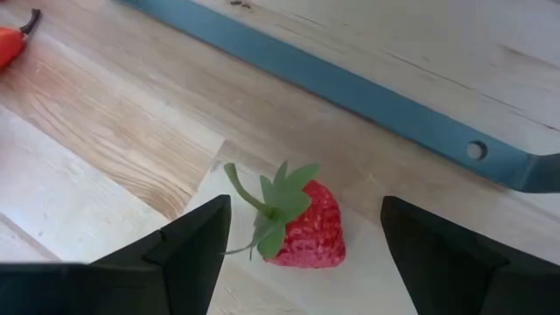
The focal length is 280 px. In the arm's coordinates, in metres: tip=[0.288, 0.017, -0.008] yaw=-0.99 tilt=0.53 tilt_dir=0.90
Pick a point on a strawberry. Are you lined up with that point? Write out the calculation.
Strawberry: pixel (298, 241)
Where the gripper would land: (307, 206)
Error right in the picture ≈ -0.003 m
Error up in the picture ≈ -0.012 m
Picture right, in the arm's axes = (cos(yaw), sin(yaw)) = (cos(-0.99), sin(-0.99)) = (0.549, -0.836)
Picture up, in the arm's axes = (-sin(yaw), cos(yaw)) = (0.836, 0.549)
Move = error right · picture right + error up · picture up = -0.003 · (0.549, -0.836) + (-0.012) · (0.836, 0.549) = (-0.012, -0.004) m
New position = tip + move = (0.288, 0.017) + (-0.012, -0.004) = (0.276, 0.013) m
Length of the move = √((-0.012)² + (-0.004)²) = 0.013 m
Lined up (within 0.02 m)? 0.013 < 0.02, so yes
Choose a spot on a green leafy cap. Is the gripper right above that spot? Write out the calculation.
Green leafy cap: pixel (286, 204)
Where the gripper would land: (307, 206)
Error right in the picture ≈ -0.008 m
Error up in the picture ≈ 0.000 m
Picture right, in the arm's axes = (cos(yaw), sin(yaw)) = (cos(-0.99), sin(-0.99)) = (0.549, -0.836)
Picture up, in the arm's axes = (-sin(yaw), cos(yaw)) = (0.836, 0.549)
Move = error right · picture right + error up · picture up = -0.008 · (0.549, -0.836) + 0.000 · (0.836, 0.549) = (-0.004, 0.007) m
New position = tip + move = (0.288, 0.017) + (-0.004, 0.007) = (0.284, 0.024) m
Length of the move = √((-0.004)² + 0.007²) = 0.008 m
Lined up (within 0.02 m)? 0.008 < 0.02, so yes
